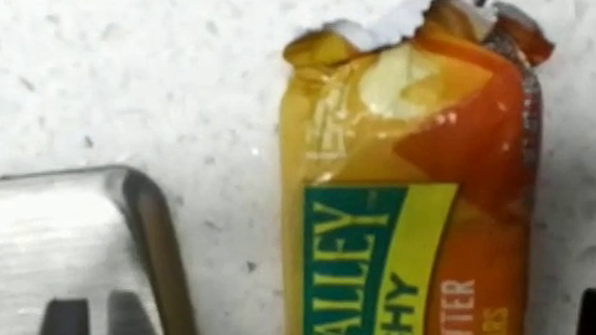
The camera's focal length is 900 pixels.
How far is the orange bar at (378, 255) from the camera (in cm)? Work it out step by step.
Actual span ≈ 4.0 cm
Opposite edges: (282, 257), (528, 253)
Span in the image = √((528 - 282)² + (257 - 253)²) = 246 px
Distance from the camera = focal length · actual span / span in the image = 900 · 4.0 / 246 = 14.6 cm
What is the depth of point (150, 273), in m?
0.178
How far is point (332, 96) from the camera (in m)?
0.152
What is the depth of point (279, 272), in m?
0.178
